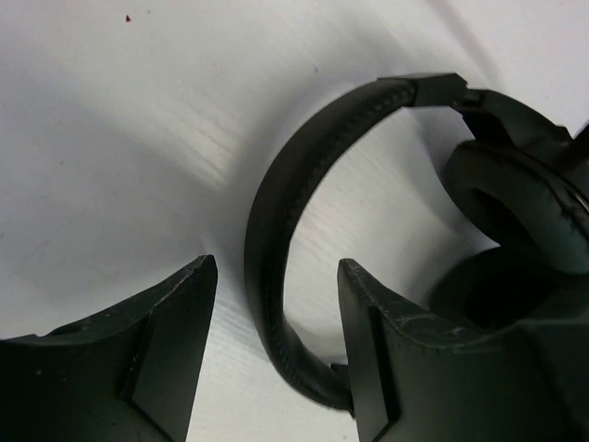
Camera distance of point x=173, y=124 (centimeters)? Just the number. 13.7
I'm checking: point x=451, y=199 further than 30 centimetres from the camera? no
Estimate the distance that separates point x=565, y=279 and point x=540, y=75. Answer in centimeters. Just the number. 12.3
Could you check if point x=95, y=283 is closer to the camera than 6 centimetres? no
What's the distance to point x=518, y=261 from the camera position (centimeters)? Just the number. 20.1
